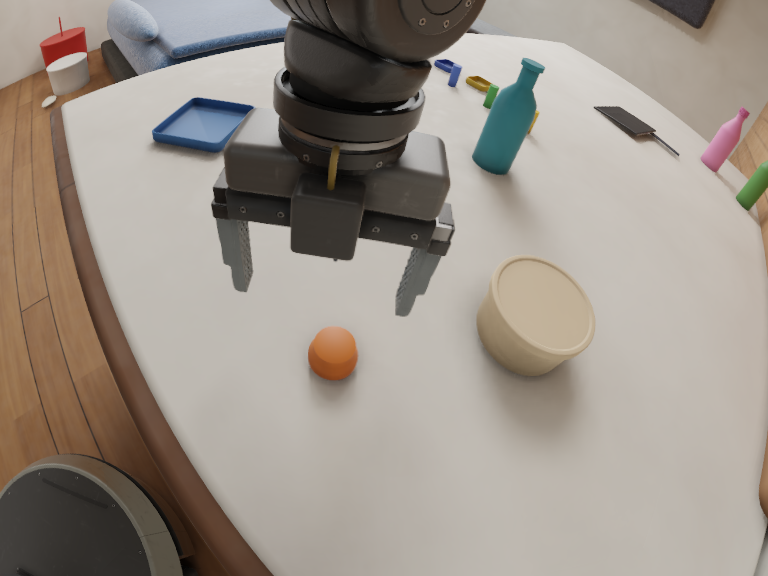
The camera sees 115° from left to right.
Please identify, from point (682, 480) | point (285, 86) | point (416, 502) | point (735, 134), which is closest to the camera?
point (285, 86)

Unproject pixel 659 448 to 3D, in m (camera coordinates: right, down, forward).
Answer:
(0.299, 0.174, 0.316)

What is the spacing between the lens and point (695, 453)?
0.317 metres

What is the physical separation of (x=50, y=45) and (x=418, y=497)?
3786 mm

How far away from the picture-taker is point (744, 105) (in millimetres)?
1938

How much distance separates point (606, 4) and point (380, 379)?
3970 millimetres

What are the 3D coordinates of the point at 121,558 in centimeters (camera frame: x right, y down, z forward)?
(-52.3, 53.9, 50.1)

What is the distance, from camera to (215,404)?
0.894ft

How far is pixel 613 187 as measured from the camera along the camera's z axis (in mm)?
634

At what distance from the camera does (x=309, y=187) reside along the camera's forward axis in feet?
0.533

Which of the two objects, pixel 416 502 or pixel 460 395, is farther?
pixel 460 395

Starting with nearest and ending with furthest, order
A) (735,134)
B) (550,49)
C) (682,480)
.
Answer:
(682,480) → (735,134) → (550,49)

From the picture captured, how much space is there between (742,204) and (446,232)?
4.610 ft

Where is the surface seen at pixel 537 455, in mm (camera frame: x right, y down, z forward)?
(135, 147, 296)

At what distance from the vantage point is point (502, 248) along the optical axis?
44.7 centimetres

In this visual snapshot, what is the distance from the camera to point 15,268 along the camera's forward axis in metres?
1.057

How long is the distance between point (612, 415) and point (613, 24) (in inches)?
150.53

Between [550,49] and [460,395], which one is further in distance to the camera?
[550,49]

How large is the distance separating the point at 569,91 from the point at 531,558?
1197mm

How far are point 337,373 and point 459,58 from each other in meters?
0.954

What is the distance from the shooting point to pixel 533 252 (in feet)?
1.495

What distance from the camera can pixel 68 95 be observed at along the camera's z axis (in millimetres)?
1876

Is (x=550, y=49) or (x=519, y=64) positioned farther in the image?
(x=550, y=49)
